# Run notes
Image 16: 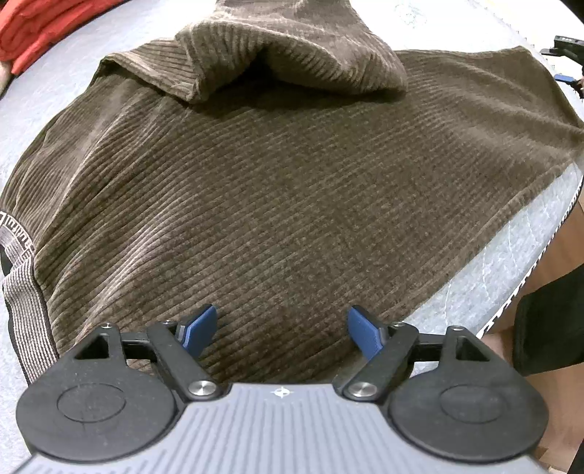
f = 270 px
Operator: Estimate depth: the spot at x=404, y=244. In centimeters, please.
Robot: ~19.0 centimeters
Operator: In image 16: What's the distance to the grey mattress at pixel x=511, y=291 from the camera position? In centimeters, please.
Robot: ~17.5 centimeters
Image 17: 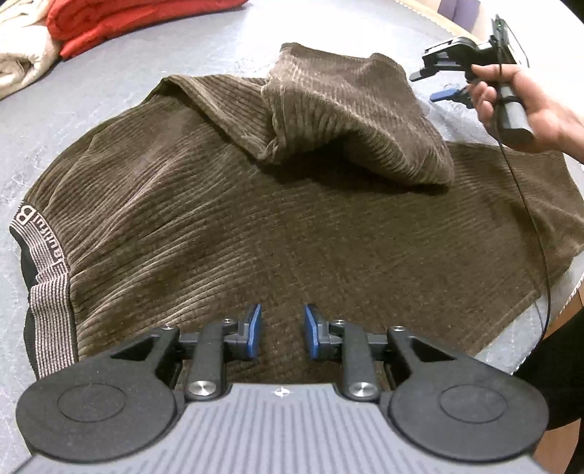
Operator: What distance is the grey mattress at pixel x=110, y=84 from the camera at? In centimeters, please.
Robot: ~34.2 centimeters
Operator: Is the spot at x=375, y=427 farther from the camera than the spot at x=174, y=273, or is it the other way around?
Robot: the spot at x=174, y=273
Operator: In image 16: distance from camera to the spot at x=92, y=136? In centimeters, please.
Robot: ~22.8 centimeters
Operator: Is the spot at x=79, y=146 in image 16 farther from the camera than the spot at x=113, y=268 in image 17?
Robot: yes
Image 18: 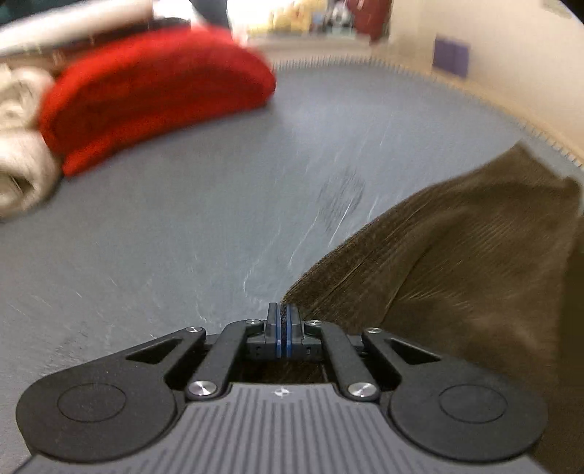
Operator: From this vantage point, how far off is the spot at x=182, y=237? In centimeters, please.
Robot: ~30.7 centimeters
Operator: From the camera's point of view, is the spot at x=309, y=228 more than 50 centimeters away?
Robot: no
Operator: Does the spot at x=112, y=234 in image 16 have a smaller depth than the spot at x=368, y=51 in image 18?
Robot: yes
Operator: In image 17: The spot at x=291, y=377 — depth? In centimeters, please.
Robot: ~17.6 centimeters
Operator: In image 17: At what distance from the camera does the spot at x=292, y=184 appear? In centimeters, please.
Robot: ~25.4 centimeters
